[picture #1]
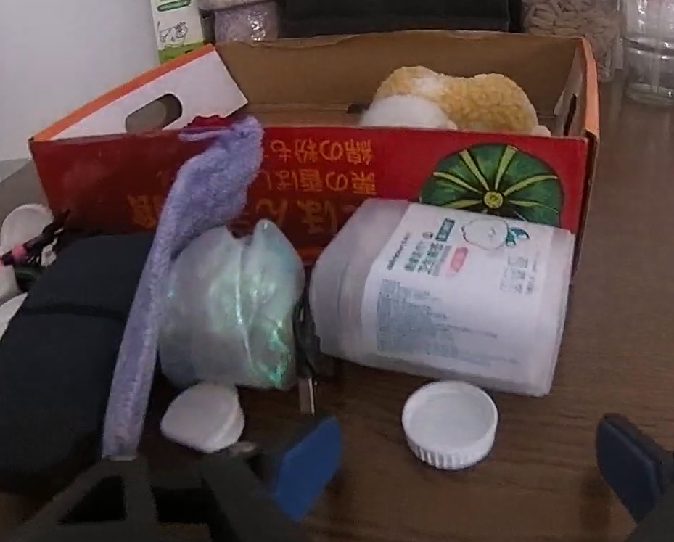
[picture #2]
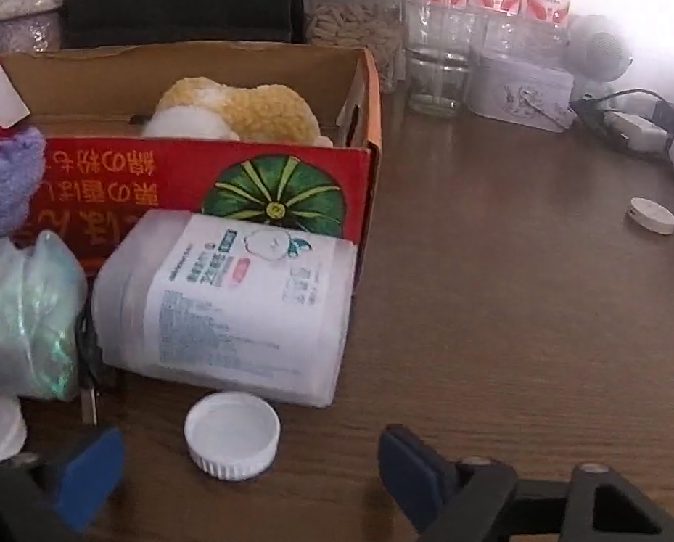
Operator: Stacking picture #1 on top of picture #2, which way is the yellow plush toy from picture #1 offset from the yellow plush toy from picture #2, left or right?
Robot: Right.
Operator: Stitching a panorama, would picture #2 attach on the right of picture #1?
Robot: Yes.
